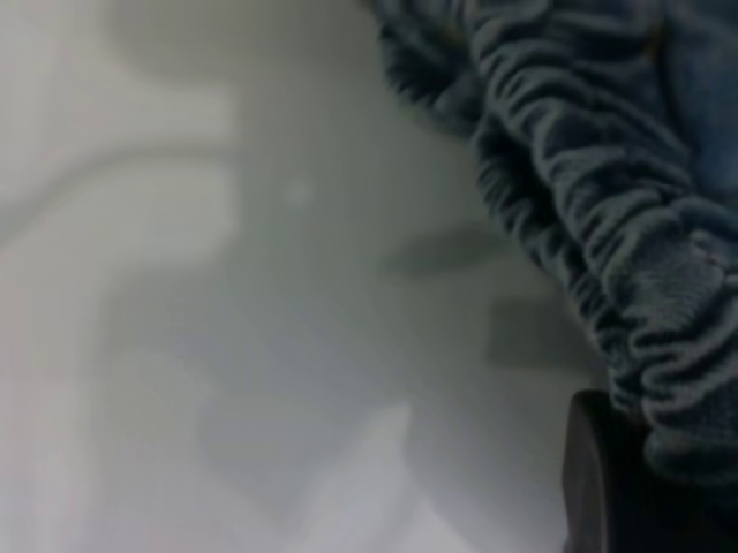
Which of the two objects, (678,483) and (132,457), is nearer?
(678,483)

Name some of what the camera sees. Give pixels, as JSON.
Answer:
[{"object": "puckered waistband", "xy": [623, 230]}]

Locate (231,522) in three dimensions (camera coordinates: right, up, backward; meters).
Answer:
(-0.037, -0.060, -0.180)

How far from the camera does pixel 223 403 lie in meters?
0.18

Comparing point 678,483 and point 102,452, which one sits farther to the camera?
point 102,452

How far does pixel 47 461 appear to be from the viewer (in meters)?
0.17

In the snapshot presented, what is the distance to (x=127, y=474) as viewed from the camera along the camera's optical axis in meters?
0.17

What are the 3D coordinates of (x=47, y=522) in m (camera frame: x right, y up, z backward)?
(-0.079, -0.057, -0.171)

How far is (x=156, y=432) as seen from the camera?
17.5cm

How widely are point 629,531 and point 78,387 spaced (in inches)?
5.19

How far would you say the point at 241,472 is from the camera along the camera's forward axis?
18.0cm

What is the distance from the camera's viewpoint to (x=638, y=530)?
86 mm

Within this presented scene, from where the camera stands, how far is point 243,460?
18.0 centimetres

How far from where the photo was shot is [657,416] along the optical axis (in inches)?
4.08

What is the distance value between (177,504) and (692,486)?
125 mm

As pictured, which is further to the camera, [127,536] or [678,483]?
[127,536]

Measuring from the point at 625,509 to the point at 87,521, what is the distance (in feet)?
0.44
